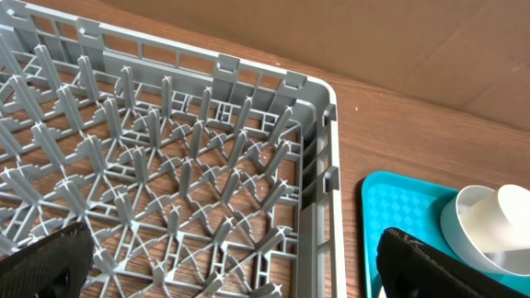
> What's the horizontal offset of the cup near <496, 219> from the tool tip in this view? Use metres. Count left as positive.
-0.324
> Find the distance between the cup near <496, 219> and the camera. Use metres.
0.368
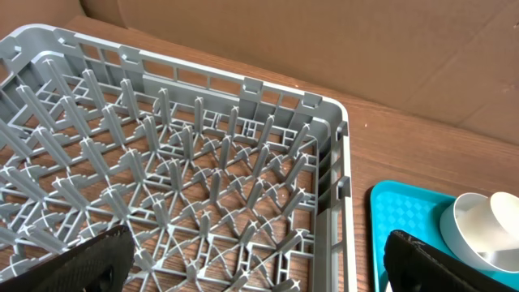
> What's the horizontal offset of the cup near <489, 222> from the tool tip in this view? Use metres. Positive means left.
-0.323
> Find the distance between the cup near <489, 222> and the camera. Use metres.
0.367
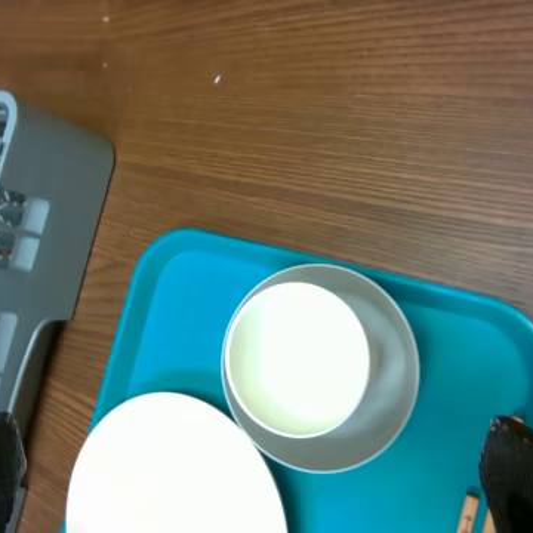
> What's the horizontal offset of the white bowl near <330, 452> from the tool tip in this view? Use metres. Use signs: + is left.
-0.046
> Find the distance between the white plate near <169, 473> and the camera. Use metres.
0.360
